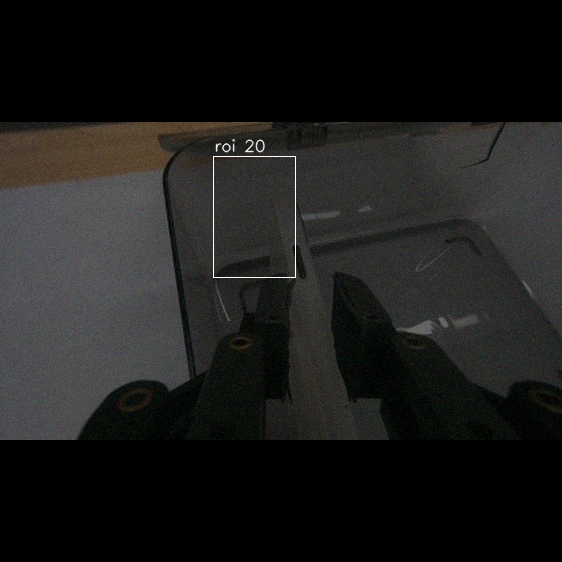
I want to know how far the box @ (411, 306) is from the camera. 19.7 centimeters
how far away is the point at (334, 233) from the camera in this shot 21.9 centimeters
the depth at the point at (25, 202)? 21.3 centimeters
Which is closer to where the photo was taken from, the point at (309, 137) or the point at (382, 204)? the point at (309, 137)
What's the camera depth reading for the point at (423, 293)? 20.2 centimeters
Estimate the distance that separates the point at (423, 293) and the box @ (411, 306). 1.5 centimeters
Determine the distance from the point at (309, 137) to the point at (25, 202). 22.0 centimeters
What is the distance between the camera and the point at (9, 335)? 16.9 centimeters
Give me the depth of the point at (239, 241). 19.5 centimeters
